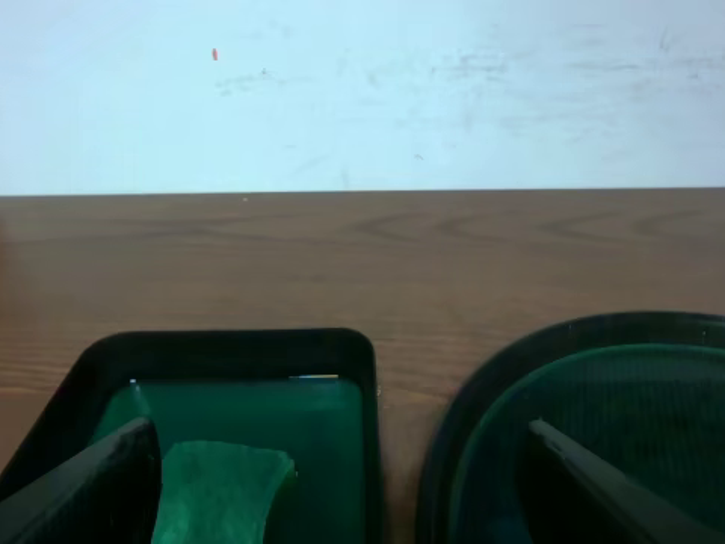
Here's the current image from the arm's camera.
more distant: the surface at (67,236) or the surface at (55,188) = the surface at (55,188)
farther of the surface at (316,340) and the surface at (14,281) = the surface at (14,281)
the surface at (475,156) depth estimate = 582 millimetres
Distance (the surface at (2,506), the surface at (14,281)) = 493 millimetres
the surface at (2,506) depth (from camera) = 59 millimetres
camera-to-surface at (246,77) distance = 538 millimetres
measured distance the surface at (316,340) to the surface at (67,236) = 378 millimetres
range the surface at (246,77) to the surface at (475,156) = 275 millimetres
